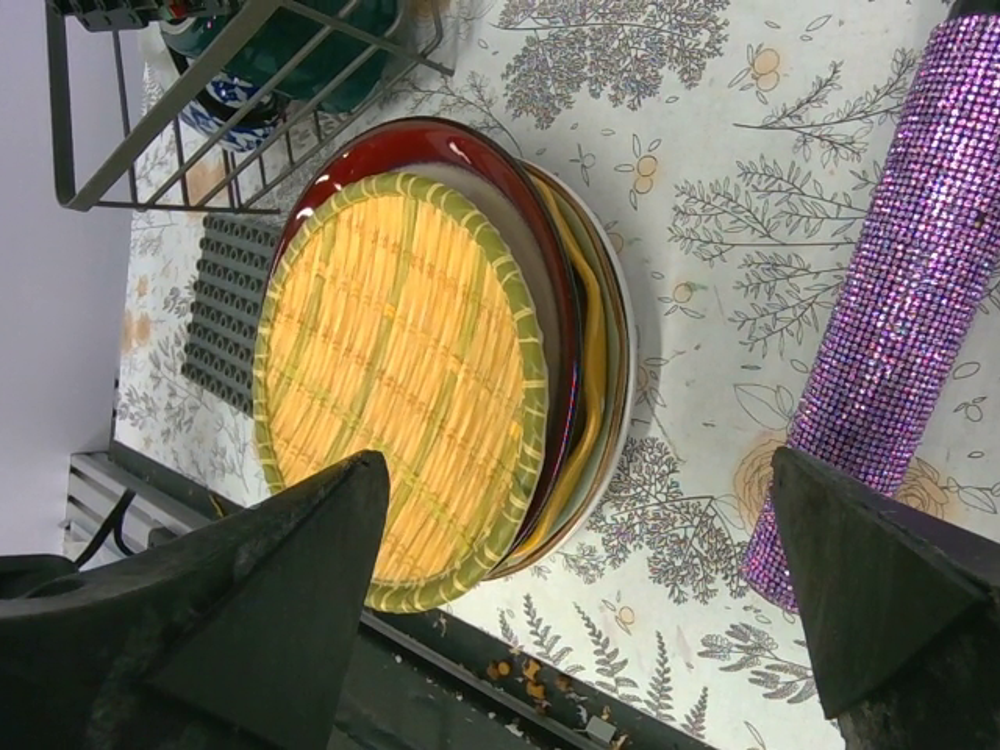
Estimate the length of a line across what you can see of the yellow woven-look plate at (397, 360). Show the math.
Actual span ~ 17.2 cm
Edges: (400, 175), (400, 611)
Span in the image = 611 - 175 = 436 px
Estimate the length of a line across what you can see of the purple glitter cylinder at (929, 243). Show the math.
Actual span ~ 3.6 cm
Edges: (868, 217), (989, 268)
Span in the image = sqrt((989 - 868)**2 + (268 - 217)**2) = 131 px
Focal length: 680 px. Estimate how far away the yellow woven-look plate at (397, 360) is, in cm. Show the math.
Distance from the camera = focal length * actual span / span in the image = 680 * 17.2 / 436 = 26.8 cm
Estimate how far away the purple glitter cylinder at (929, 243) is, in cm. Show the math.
Distance from the camera = focal length * actual span / span in the image = 680 * 3.6 / 131 = 18.7 cm
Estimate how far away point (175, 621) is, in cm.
7.3
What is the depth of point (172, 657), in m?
0.073
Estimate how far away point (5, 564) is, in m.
0.394
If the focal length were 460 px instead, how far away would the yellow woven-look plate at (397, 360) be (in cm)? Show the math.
Distance from the camera = focal length * actual span / span in the image = 460 * 17.2 / 436 = 18.1 cm
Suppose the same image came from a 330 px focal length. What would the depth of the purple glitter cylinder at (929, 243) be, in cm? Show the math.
Distance from the camera = focal length * actual span / span in the image = 330 * 3.6 / 131 = 9.1 cm
